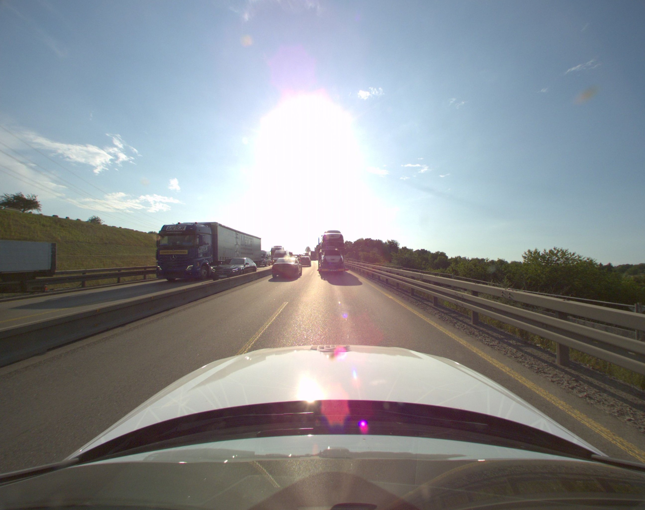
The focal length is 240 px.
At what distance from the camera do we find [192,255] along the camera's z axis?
14.8 metres

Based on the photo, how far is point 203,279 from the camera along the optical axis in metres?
15.7

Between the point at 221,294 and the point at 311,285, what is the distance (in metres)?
4.52

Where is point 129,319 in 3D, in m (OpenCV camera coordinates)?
(-4.58, 1.50, 5.60)

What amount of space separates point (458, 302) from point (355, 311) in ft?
8.38

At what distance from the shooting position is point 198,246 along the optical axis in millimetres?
15247

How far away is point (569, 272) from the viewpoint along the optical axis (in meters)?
31.7

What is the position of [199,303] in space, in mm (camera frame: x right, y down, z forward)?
(-4180, 1612, 7915)

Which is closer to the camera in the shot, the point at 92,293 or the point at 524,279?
the point at 92,293

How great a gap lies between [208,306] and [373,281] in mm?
9587

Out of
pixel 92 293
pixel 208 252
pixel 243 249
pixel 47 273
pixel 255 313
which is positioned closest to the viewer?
pixel 255 313

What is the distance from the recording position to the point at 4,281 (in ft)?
21.7

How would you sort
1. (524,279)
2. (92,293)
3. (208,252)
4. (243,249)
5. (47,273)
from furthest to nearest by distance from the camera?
(524,279)
(243,249)
(208,252)
(92,293)
(47,273)

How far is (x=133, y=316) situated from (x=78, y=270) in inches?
365

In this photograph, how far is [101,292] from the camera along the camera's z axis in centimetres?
1070

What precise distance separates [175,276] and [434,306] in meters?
14.4

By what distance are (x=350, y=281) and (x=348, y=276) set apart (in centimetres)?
390

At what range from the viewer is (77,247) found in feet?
257

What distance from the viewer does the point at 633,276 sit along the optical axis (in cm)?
3211

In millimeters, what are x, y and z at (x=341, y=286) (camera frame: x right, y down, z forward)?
(762, 1643, 12412)

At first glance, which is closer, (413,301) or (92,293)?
(413,301)

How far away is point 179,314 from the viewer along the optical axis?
648cm

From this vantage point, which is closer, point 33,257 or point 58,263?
point 33,257
